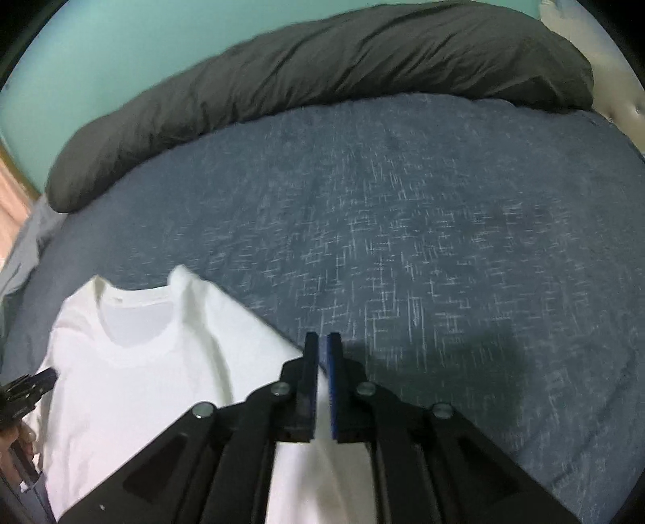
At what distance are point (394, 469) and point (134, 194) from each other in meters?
0.61

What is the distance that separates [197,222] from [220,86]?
1.160 ft

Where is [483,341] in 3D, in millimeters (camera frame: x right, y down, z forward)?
(106, 42, 133)

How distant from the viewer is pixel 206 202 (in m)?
0.30

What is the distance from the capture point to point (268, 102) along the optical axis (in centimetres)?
39.6

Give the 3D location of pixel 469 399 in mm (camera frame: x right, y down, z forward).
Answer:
(89, 73, 116)

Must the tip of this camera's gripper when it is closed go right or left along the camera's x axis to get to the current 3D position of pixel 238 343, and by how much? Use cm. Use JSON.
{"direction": "left", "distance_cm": 6.2}

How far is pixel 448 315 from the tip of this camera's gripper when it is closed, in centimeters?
8.7

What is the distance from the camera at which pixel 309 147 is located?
31.5 cm

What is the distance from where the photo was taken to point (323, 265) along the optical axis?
19.6cm

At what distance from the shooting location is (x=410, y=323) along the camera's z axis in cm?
15.4

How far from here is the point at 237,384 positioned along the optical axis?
0.15 meters

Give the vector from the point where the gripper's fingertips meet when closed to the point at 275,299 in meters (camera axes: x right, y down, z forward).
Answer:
(-0.036, -0.019, 0.058)

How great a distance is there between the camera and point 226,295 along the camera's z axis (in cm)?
19.8

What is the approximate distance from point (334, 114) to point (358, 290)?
35.3 centimetres

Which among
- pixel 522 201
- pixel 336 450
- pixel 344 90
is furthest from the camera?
pixel 344 90

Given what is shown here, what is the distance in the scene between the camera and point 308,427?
0.07 m

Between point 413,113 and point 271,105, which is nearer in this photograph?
point 413,113

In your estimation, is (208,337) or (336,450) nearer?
(336,450)

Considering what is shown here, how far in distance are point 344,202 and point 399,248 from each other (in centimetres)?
7.8

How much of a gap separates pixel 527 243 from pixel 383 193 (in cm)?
14.8

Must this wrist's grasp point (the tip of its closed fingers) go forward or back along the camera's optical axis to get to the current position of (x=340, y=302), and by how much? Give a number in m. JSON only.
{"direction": "forward", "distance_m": 0.045}

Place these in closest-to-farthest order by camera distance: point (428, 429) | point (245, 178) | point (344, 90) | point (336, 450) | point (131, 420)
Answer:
point (428, 429) → point (336, 450) → point (131, 420) → point (245, 178) → point (344, 90)

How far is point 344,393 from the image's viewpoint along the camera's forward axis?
8.2 cm

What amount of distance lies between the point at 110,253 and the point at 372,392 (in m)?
0.46

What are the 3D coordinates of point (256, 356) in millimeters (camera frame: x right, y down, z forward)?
(-45, 55, 160)

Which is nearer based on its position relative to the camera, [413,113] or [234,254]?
[234,254]
